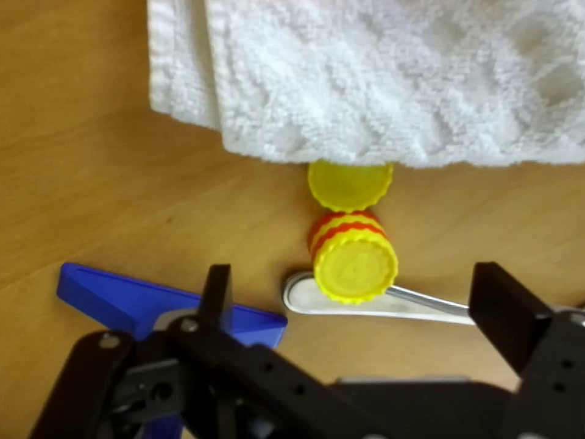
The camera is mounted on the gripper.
Prompt: Please identify which of the single yellow disc @ [350, 182] and the white towel @ [403, 79] is nearest the camera.
Response: Of the single yellow disc @ [350, 182] and the white towel @ [403, 79], nearest the camera position is the white towel.

Prompt: In this picture, how far from the camera is the spot at pixel [307, 247]?
Response: The distance from the camera to the spot at pixel [307, 247] is 190 millimeters.

Prompt: Is the spot at pixel [69, 346] nearer to the camera than the spot at pixel [512, 409], or the other way round?
Response: From the camera's viewpoint, the closer of the spot at pixel [512, 409] and the spot at pixel [69, 346] is the spot at pixel [512, 409].

Prompt: how far apart the single yellow disc @ [350, 182] and the white towel @ [403, 79]
Response: A straight line from the single yellow disc @ [350, 182] to the white towel @ [403, 79] would be 44 millimeters long.

Prompt: Estimate the camera's range to the spot at pixel [314, 304].
Response: The spot at pixel [314, 304] is at a depth of 202 millimeters.

Prompt: Depth reading at the spot at pixel [215, 160]?
Response: The spot at pixel [215, 160] has a depth from the camera of 167 millimeters.

Prompt: Estimate the distance between the camera and the spot at pixel [181, 226].
Response: From the lens, the spot at pixel [181, 226] is about 180 millimeters away.

Prompt: Guess how far the spot at pixel [145, 298] is from the lens.
Response: The camera depth at the spot at pixel [145, 298] is 183 millimeters.

